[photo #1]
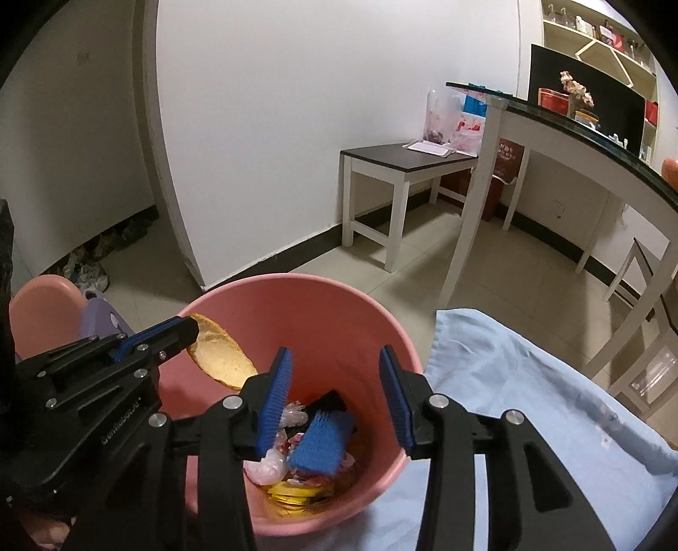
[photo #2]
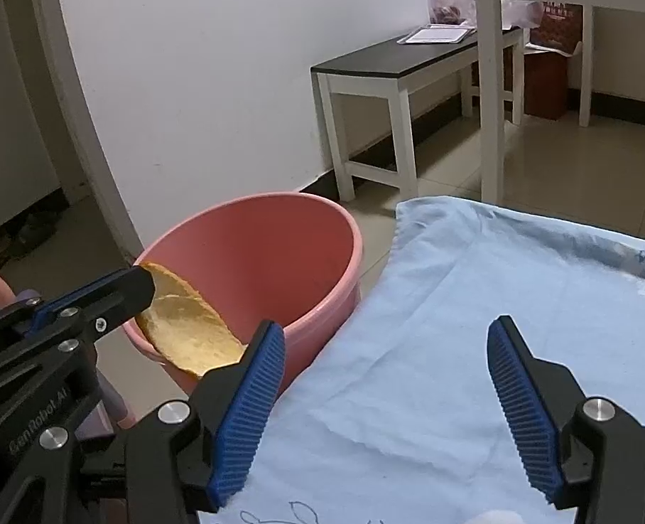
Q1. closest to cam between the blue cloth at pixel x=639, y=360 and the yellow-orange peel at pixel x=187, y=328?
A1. yellow-orange peel

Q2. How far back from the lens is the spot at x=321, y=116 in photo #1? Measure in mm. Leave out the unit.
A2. 779

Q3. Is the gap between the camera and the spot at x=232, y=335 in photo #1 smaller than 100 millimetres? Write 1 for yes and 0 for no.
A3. 0

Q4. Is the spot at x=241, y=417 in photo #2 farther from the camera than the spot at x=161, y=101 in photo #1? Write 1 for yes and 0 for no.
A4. 0

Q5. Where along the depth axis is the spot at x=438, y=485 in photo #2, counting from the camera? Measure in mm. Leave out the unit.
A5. 221

